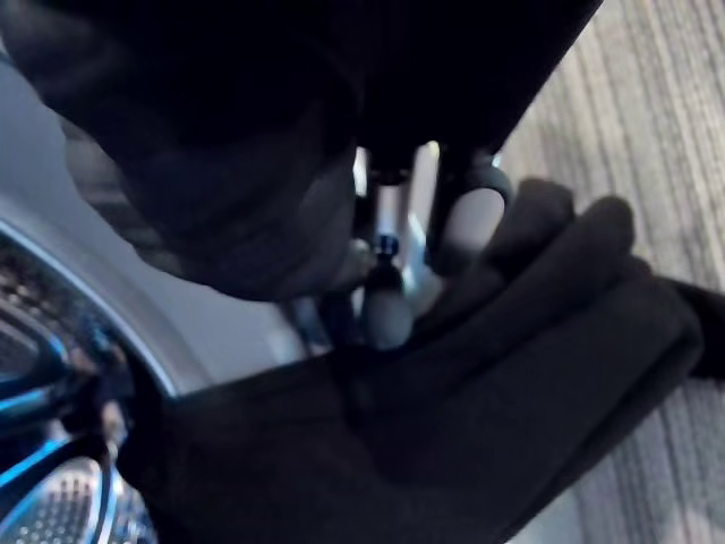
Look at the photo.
Depth reading at the surface at <344, 223> in meters? Return JSON.
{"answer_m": 0.076}

Estimate the camera's range to the surface at <248, 294>. In meters, please. Return JSON.
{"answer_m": 0.068}

How far would I have to move to get from the surface at <342, 71> to the surface at <248, 294> in a straight line in meters? Return JSON.
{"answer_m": 0.043}

Estimate depth: the surface at <564, 71>. In meters, please. Return JSON.
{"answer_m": 0.305}

the surface at <631, 81> vs the surface at <342, 71>, which is further away
Return JSON.
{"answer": "surface at <631, 81>"}

How far does the surface at <694, 81> lie from the point of view of this shot in meters? Return JSON.
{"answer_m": 0.252}

Camera-to-surface at <702, 62> range in meters? Return JSON.
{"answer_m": 0.247}

